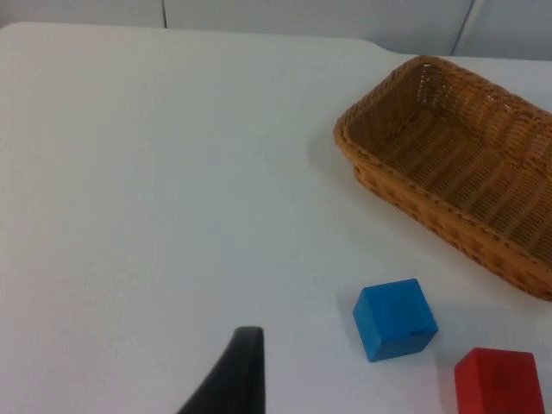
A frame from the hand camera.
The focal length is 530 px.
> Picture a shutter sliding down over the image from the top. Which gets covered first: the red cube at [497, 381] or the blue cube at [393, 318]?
the blue cube
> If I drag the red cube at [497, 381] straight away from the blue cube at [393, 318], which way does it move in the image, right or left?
right
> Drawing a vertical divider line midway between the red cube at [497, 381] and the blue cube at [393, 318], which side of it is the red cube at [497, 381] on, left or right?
right
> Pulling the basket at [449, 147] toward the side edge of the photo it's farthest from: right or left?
left
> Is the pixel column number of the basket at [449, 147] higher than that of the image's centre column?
yes
